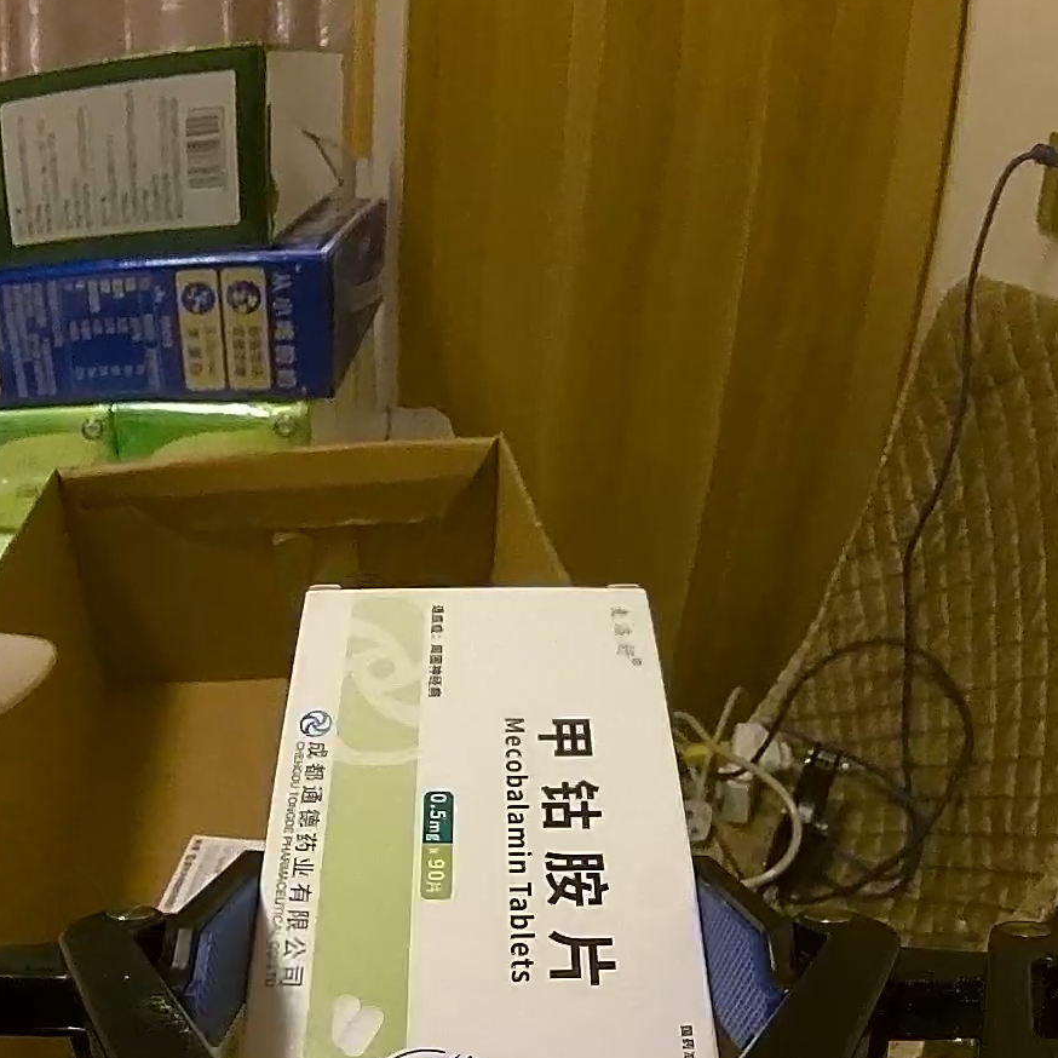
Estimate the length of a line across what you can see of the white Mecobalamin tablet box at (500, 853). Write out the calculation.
True size: about 6.2 cm
Endpoints: (267, 843), (692, 863)
Size in pixels = sqrt((692 - 267)^2 + (863 - 843)^2) = 425 px
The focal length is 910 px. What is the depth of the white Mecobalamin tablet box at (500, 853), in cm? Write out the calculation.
Distance = focal length * true size / size in pixels = 910 * 6.2 / 425 = 13.3 cm
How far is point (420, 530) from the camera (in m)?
0.425
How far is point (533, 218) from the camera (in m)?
0.676
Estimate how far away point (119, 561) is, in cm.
41.0
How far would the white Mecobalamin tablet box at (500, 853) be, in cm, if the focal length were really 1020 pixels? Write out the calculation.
Distance = focal length * true size / size in pixels = 1020 * 6.2 / 425 = 14.9 cm
